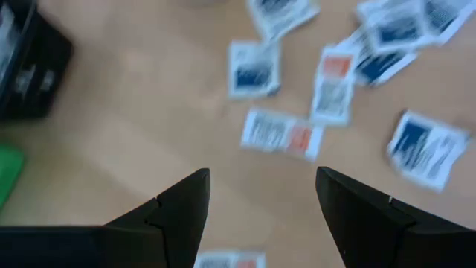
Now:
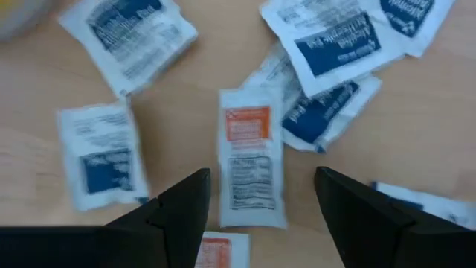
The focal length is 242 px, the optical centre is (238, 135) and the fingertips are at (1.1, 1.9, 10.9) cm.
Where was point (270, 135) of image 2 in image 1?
[346, 75]
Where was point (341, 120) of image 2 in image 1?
[390, 71]
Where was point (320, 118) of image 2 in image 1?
[375, 72]
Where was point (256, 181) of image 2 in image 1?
[333, 98]
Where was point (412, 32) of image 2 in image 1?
[443, 29]
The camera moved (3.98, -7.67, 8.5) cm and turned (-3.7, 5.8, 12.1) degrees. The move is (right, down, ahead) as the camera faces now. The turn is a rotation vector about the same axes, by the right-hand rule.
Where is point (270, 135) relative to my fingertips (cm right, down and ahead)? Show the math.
Match in image 1: (346, 75)
Lens distortion: small
Corrected for the turn = (346, 75) rotated by (3.7, -5.8, -12.1) degrees = (304, 42)
Shift in y = 42 - 135 = -93 px
Pixels from centre = 42 - 135 = -93 px
Depth = (focal length * move down - pixels from centre * move ahead) / shift = (242 * (-7.67) - (-93) * 8.5) / (-93) = (-1856.14 - (-790.5)) / (-93) = -1065.64 / (-93) = 11.5 cm
Right of the camera = (x - centre x) * depth / focal length = (270 - 238) * 11.5 / 242 = 1.5 cm
Down from the camera = (y - centre y) * depth / focal length = (135 - 135) * 11.5 / 242 = 0.0 cm
From the fingertips = (right, down, depth) - fingertips = (1.5, 0.0, 11.5) - (1.1, 1.9, 10.9) = (0.4, -1.9, 0.6) cm
Between the fingers? maybe
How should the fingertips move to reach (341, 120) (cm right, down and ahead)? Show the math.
Match in image 1: (390, 71)
Lens distortion: small
Corrected for the turn = (390, 71) rotated by (3.7, -5.8, -12.1) degrees = (343, 31)
Shift in y = 31 - 120 = -89 px
Pixels from centre = 31 - 135 = -104 px
Depth = (focal length * move down - pixels from centre * move ahead) / shift = (242 * (-7.67) - (-104) * 8.5) / (-89) = (-1856.14 - (-884)) / (-89) = -972.14 / (-89) = 10.9 cm
Right of the camera = (x - centre x) * depth / focal length = (341 - 238) * 10.9 / 242 = 4.6 cm
Down from the camera = (y - centre y) * depth / focal length = (120 - 135) * 10.9 / 242 = -0.7 cm
From the fingertips = (right, down, depth) - fingertips = (4.6, -0.7, 10.9) - (1.1, 1.9, 10.9) = (3.5, -2.6, 0.0) cm
Between the fingers? no
